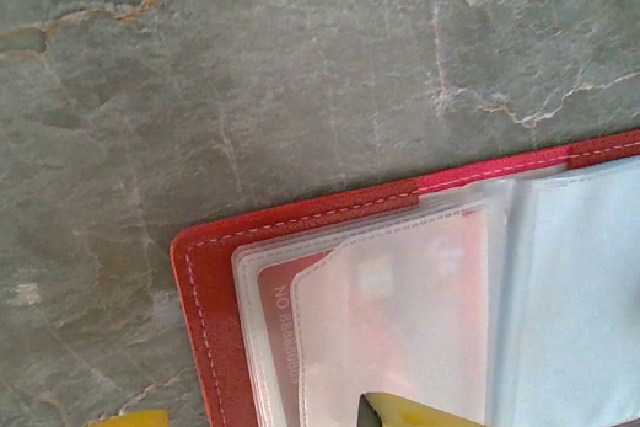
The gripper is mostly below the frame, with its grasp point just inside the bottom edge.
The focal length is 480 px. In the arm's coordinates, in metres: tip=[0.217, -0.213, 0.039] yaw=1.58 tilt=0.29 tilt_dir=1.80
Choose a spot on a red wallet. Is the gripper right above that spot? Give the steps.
Red wallet: pixel (202, 251)
Where the gripper would land: (235, 351)
Offset right in the image ≈ -0.006 m
Offset up in the image ≈ 0.026 m
Image right, in the arm's axes = (cos(yaw), sin(yaw)) = (cos(1.58), sin(1.58)) = (-0.009, 1.000)
Image up, in the arm's axes = (-sin(yaw), cos(yaw)) = (-1.000, -0.009)
Move = offset right · image right + offset up · image up = -0.006 · (-0.009, 1.000) + 0.026 · (-1.000, -0.009) = (-0.026, -0.006) m
Goal = tip + move = (0.217, -0.213) + (-0.026, -0.006) = (0.191, -0.219) m
Distance to move = √((-0.026)² + (-0.006)²) = 0.027 m
Lined up (within 0.02 m)? 0.027 ≥ 0.02, so no
